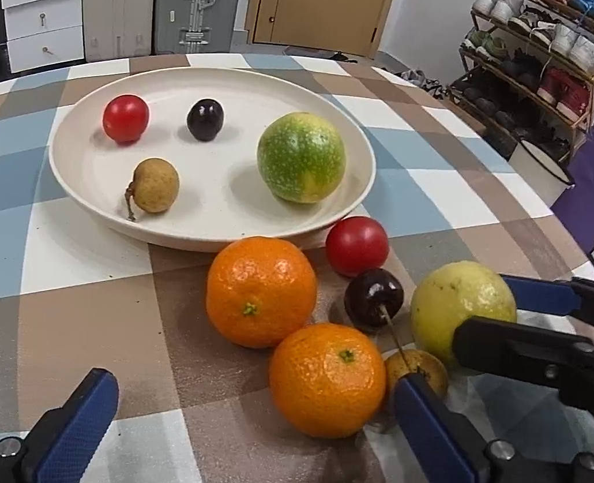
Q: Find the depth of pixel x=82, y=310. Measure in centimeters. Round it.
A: 13 cm, roughly.
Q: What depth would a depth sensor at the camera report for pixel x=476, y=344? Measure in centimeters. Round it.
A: Roughly 11 cm.
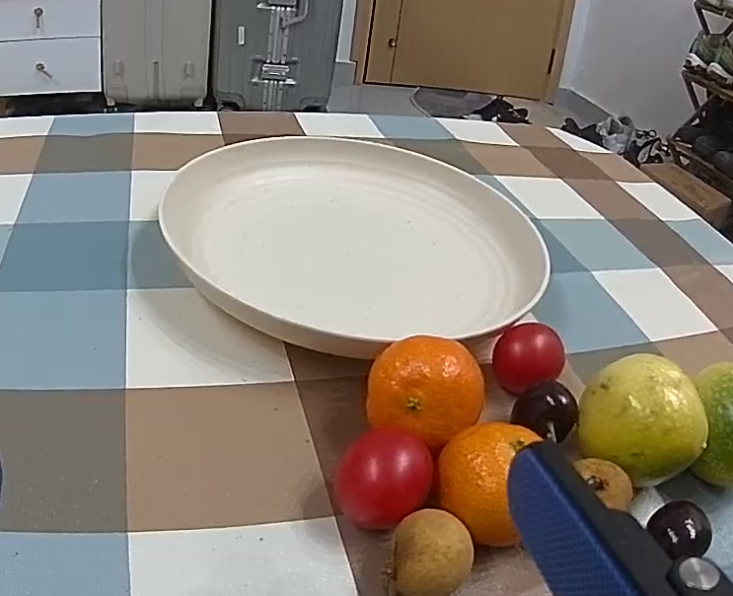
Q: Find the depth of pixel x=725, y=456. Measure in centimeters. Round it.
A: 20 cm, roughly.
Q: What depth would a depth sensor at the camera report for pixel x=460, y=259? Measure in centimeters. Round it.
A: Roughly 33 cm.
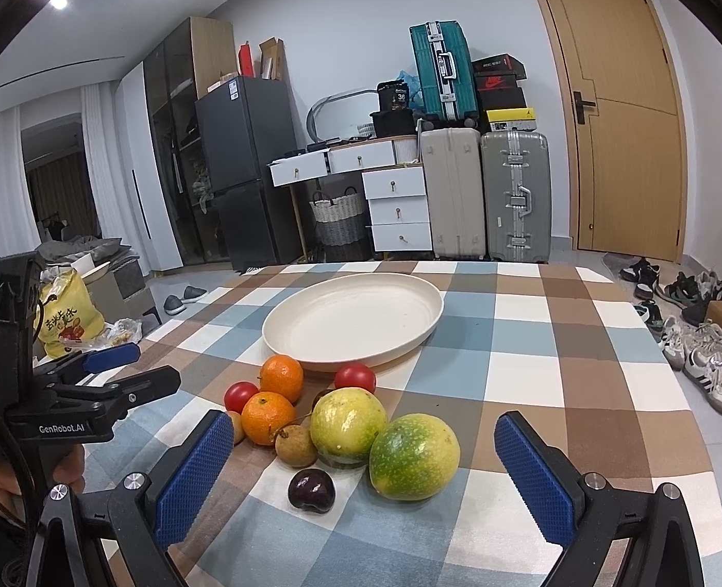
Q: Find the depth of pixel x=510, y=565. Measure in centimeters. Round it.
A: 10 cm, roughly.
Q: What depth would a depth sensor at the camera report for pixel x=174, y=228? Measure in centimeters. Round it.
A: Roughly 277 cm.
